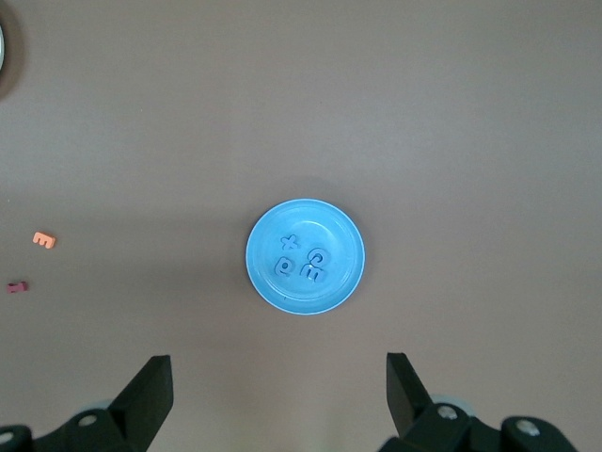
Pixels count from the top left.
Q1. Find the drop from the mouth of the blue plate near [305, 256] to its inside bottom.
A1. 1.8 cm

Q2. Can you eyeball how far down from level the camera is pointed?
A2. 82°

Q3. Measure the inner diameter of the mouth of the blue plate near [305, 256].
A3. 18.4 cm

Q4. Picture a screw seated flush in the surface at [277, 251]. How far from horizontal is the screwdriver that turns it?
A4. 87°

